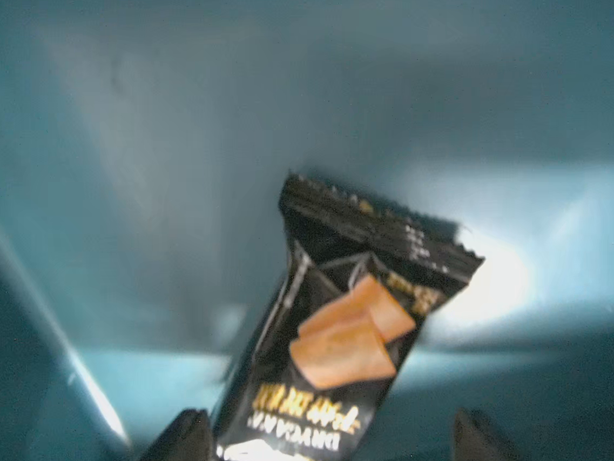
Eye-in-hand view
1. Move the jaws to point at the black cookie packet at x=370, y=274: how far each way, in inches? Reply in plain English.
0.6 inches right and 1.1 inches up to line up with the black cookie packet.
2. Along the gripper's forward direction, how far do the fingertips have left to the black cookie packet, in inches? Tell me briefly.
About 0.7 inches along the axis.
